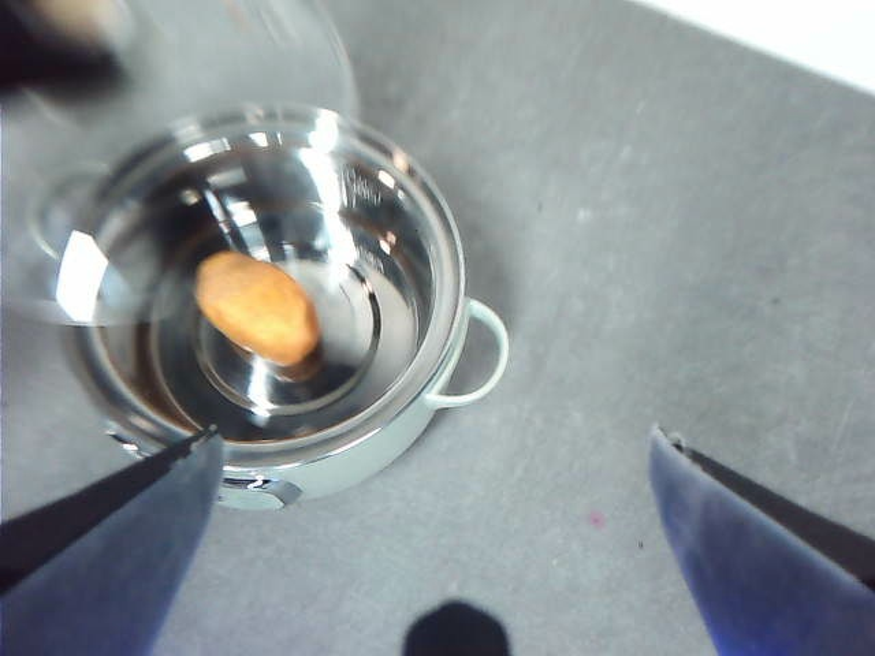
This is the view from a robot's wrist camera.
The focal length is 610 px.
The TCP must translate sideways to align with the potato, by twelve centimetres to the left.
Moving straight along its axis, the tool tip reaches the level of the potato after twenty-six centimetres.
